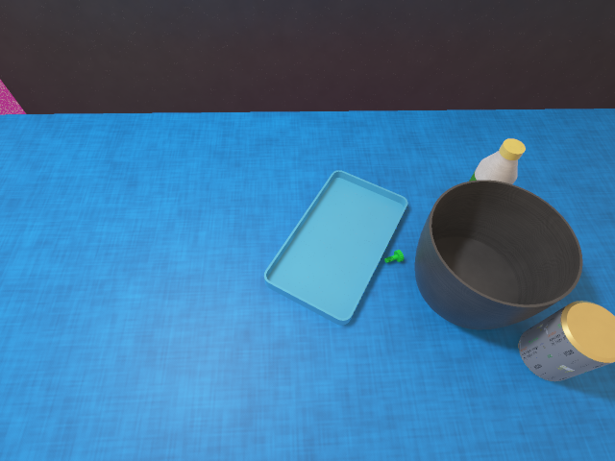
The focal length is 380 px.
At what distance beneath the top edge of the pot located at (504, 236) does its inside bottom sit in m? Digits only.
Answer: 0.12
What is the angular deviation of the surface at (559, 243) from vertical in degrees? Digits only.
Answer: 1
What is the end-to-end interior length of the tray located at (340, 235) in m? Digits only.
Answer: 0.25
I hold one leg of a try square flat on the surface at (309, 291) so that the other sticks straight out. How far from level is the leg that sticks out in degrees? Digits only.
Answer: 90
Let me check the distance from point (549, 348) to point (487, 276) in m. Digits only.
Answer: 0.15
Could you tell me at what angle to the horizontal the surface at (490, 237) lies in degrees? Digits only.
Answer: 76
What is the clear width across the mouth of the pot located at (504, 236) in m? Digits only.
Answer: 0.19
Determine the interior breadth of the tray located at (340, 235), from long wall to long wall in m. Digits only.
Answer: 0.14
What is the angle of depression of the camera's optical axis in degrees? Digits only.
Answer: 57
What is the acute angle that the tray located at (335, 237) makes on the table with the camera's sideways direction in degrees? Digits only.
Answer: 61
